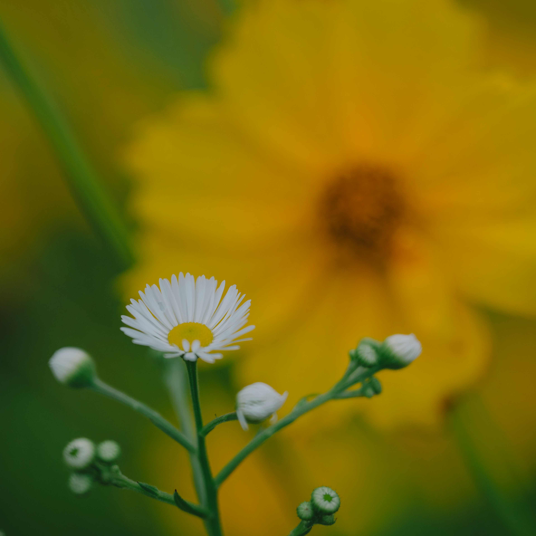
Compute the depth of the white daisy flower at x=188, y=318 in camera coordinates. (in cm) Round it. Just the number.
11

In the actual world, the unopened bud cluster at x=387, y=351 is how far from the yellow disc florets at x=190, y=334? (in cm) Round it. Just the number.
3

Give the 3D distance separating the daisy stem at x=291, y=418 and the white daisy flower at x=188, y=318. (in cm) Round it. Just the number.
2

